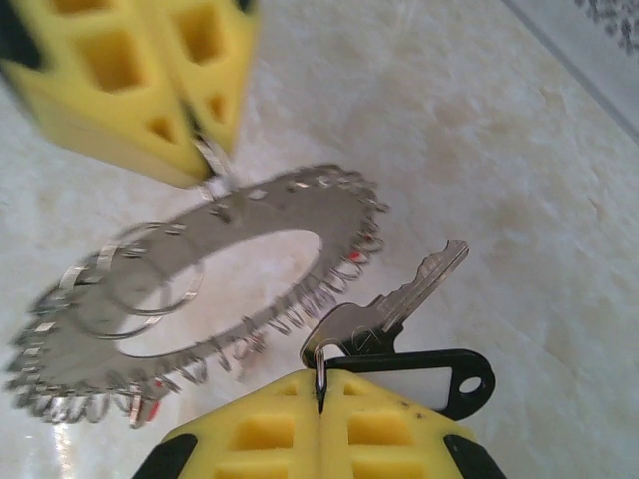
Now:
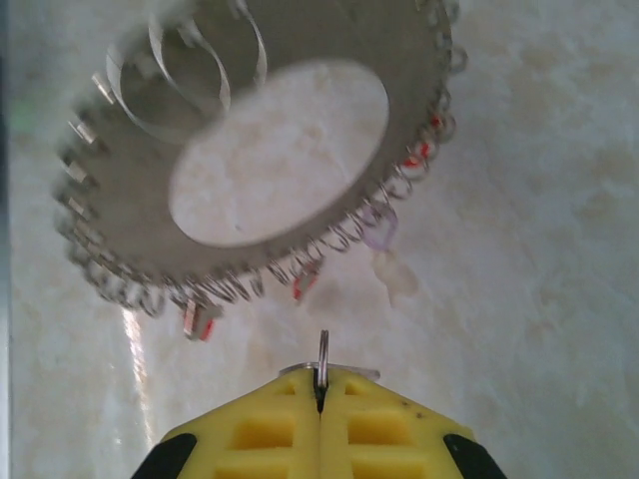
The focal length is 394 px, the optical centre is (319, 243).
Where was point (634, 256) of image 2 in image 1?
[531, 297]
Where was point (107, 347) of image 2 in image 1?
[25, 416]
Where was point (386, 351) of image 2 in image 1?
hidden
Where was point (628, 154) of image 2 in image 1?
[524, 205]
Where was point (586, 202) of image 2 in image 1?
[492, 248]
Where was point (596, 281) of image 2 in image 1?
[501, 322]
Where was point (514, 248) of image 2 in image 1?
[432, 294]
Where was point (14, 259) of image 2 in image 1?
out of view
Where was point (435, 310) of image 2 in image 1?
hidden
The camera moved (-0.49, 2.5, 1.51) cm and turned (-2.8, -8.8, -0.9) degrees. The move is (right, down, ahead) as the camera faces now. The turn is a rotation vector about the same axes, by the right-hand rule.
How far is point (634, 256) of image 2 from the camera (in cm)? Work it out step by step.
Match in image 1: (531, 297)
Lens distortion: small
Corrected for the turn = (531, 297) rotated by (2.8, 8.8, 0.9) degrees = (614, 286)
Parallax in y = 286 - 256 = 30 px
Pixels from centre = 286 - 243 = 43 px
Depth = (focal length * move down - pixels from centre * move ahead) / parallax = (394 * 2.5 - 43 * 1.51) / 30 = (985 - 64.93) / 30 = 920.07 / 30 = 30.7 cm
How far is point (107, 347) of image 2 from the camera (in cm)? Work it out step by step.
Match in image 1: (25, 416)
Lens distortion: small
Corrected for the turn = (25, 416) rotated by (2.8, 8.8, 0.9) degrees = (112, 375)
Parallax in y = 375 - 347 = 28 px
Pixels from centre = 375 - 243 = 132 px
Depth = (focal length * move down - pixels from centre * move ahead) / parallax = (394 * 2.5 - 132 * 1.51) / 28 = (985 - 199.32) / 28 = 785.68 / 28 = 28.1 cm
